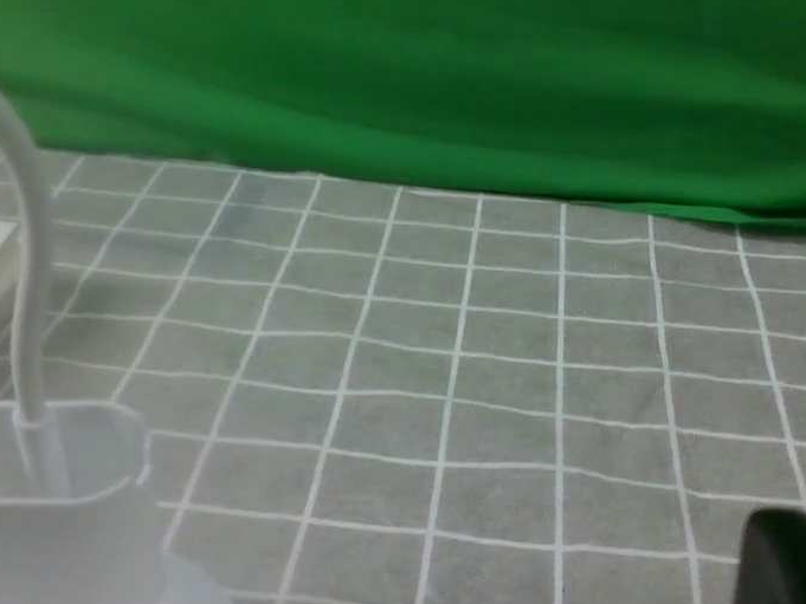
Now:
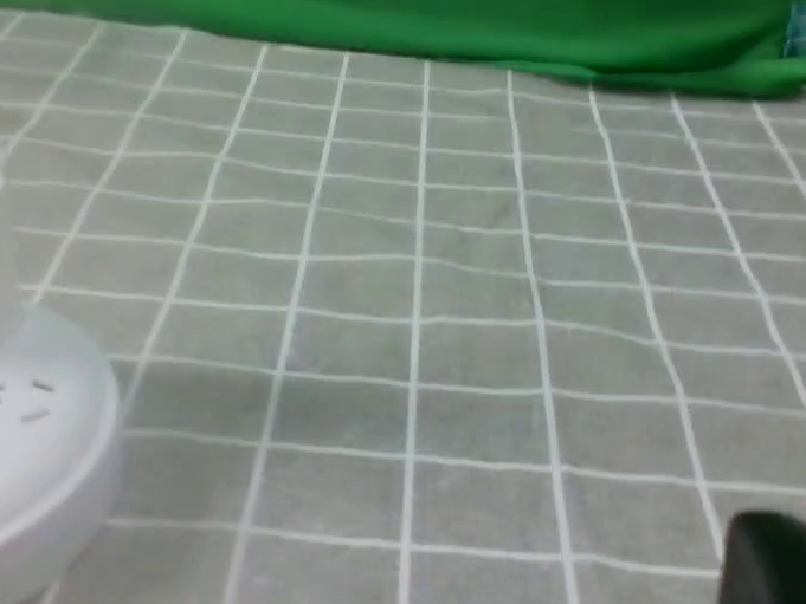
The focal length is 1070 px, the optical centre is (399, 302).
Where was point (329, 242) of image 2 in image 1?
[466, 444]
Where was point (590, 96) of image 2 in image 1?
[737, 243]
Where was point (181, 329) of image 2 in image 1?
[318, 558]
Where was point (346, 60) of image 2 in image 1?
[479, 206]
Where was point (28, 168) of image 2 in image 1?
[169, 356]
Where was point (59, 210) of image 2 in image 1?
[199, 410]
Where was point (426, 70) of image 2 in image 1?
[562, 215]
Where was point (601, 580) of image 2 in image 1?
out of view
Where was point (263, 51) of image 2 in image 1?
[396, 198]
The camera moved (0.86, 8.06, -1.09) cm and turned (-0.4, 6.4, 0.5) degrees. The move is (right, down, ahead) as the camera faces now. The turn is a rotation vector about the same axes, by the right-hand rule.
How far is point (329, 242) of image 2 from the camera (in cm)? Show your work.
In image 1: (466, 444)
Lens distortion: small
Without the rotation = (466, 444) rotated by (0.4, -6.4, -0.5) degrees = (348, 436)
Shift in y = 436 - 242 = 194 px
Pixels from centre = 436 - 302 = 134 px
Depth = (focal length · move down - pixels from centre · move ahead) / shift = (1070 · 8.06 - 134 · (-1.09)) / 194 = (8624.2 - (-146.06)) / 194 = 8770.26 / 194 = 45.2 cm
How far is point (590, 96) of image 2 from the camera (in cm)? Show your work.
In image 1: (737, 243)
Lens distortion: small
Without the rotation = (737, 243) rotated by (0.4, -6.4, -0.5) degrees = (609, 235)
Shift in y = 235 - 96 = 139 px
Pixels from centre = 235 - 302 = -67 px
Depth = (focal length · move down - pixels from centre · move ahead) / shift = (1070 · 8.06 - (-67) · (-1.09)) / 139 = (8624.2 - 73.03) / 139 = 8551.17 / 139 = 61.5 cm
